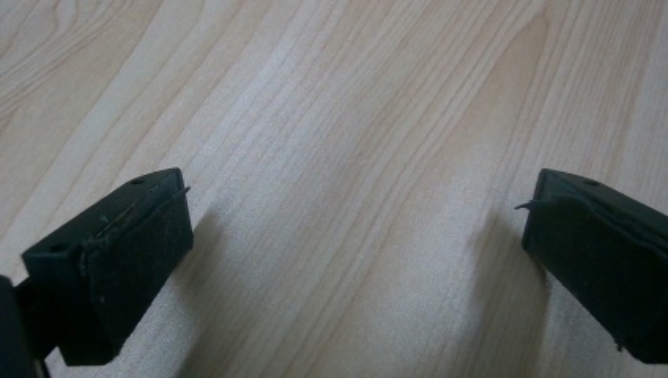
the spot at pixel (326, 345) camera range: 3.4 in
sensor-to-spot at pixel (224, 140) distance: 4.2 in
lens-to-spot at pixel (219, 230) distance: 3.8 in
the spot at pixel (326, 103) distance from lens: 4.4 in
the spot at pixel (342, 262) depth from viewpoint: 3.7 in
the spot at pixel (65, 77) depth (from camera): 4.6 in
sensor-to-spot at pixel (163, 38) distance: 4.8 in
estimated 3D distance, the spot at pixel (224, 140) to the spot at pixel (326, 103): 1.4 in
